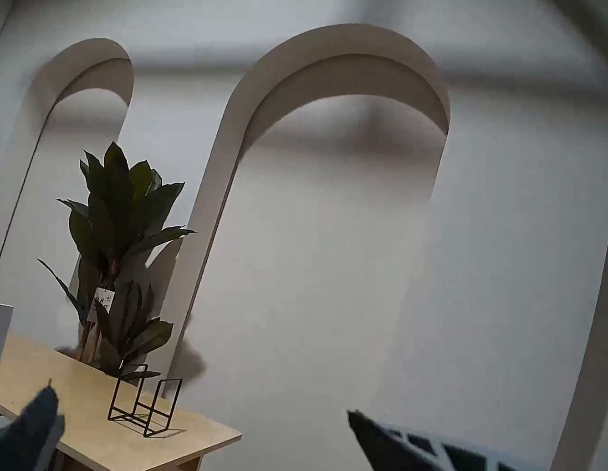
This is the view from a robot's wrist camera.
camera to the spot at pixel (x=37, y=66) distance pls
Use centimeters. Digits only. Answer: 215.4
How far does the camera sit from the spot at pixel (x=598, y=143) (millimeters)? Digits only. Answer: 1311
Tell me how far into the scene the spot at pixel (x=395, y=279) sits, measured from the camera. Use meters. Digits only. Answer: 1.542
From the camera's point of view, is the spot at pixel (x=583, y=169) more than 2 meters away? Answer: No
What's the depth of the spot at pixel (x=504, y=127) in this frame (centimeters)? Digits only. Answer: 140.4
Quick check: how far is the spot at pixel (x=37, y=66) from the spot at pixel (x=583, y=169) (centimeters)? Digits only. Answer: 244.0
